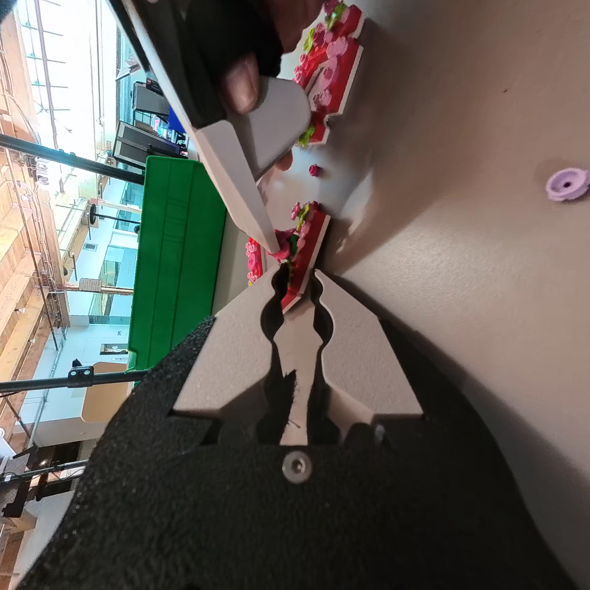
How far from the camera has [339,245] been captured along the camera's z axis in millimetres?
139

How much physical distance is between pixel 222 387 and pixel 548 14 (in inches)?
5.54

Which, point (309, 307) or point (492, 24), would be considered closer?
point (492, 24)

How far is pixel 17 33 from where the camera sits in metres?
3.713

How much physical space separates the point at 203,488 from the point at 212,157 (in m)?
0.113

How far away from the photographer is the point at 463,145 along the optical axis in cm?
8.7

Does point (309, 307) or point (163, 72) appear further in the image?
point (309, 307)

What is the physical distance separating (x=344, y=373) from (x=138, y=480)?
54 mm

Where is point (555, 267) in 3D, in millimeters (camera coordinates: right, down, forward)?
(68, -7, 65)

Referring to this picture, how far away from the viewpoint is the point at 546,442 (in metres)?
0.063

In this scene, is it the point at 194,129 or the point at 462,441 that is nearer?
the point at 462,441

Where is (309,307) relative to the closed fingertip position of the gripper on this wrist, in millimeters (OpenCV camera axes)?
(9, 23, 7)

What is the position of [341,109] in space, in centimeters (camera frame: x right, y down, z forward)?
(2.6, -10.3, 13.7)

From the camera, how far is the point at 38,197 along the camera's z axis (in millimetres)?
4544

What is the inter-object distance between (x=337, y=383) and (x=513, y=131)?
0.092m

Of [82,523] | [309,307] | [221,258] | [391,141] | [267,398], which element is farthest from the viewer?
[221,258]

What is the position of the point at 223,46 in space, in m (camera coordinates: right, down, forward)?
(-0.026, -0.092, 0.092)

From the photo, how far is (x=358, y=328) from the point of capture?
0.297 ft

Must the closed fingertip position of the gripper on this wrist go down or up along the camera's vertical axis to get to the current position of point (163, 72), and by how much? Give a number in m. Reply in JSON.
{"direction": "up", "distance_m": 0.066}

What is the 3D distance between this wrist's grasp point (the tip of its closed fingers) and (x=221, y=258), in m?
0.238

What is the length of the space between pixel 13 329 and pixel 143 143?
19.684 ft

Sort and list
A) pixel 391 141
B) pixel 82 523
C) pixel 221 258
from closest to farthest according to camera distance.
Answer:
1. pixel 82 523
2. pixel 391 141
3. pixel 221 258

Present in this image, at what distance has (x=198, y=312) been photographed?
0.369 m

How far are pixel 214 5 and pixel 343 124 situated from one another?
83mm

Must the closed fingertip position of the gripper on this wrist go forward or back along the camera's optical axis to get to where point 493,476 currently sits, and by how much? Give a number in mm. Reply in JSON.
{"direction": "back", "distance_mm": 100}

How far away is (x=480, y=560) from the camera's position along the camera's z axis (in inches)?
1.54

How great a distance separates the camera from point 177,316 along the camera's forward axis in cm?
35.2
